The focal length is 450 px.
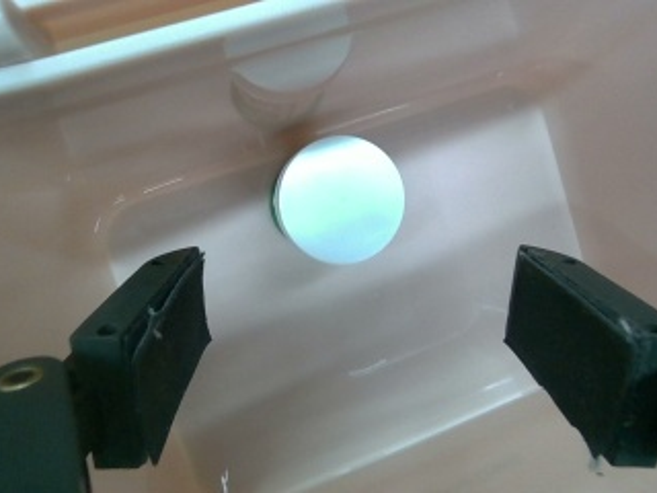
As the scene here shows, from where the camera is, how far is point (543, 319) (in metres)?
0.091

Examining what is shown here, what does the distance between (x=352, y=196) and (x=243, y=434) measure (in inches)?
4.78

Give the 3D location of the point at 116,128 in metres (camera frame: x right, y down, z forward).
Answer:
(-0.081, -0.045, 0.167)

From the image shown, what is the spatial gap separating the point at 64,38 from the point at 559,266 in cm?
9.5

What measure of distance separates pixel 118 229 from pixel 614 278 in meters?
0.217

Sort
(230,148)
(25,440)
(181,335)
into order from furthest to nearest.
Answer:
(230,148) → (181,335) → (25,440)

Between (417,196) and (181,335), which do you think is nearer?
(181,335)

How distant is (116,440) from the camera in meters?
0.067

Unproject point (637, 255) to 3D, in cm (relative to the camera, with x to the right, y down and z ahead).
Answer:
(12.9, 0.4, 18.9)

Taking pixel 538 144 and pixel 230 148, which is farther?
pixel 538 144

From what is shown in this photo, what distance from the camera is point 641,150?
17.3 centimetres

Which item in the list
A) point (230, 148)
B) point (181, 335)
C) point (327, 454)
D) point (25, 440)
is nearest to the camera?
point (25, 440)

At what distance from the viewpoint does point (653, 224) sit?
17.7 cm

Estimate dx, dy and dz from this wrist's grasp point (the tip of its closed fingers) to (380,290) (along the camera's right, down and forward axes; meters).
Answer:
(0.017, 0.012, 0.087)

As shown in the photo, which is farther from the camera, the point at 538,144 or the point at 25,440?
the point at 538,144

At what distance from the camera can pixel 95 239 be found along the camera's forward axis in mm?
175

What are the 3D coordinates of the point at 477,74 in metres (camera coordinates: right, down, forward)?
(0.066, -0.076, 0.200)

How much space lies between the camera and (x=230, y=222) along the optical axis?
0.608 feet

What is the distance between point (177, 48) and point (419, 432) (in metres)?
0.198

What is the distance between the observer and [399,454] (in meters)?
0.206

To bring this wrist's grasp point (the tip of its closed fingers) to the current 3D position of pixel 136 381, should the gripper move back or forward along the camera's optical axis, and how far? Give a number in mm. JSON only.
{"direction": "back", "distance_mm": 48}

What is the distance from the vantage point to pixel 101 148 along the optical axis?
0.555ft

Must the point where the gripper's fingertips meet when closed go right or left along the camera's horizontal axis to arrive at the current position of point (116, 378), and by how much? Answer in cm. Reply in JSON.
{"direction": "left", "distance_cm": 3.7}

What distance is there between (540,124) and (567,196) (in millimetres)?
36

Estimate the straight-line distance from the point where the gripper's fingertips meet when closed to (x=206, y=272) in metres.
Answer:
0.092

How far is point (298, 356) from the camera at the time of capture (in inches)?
7.71

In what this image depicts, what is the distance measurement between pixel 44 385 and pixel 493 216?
0.626 ft
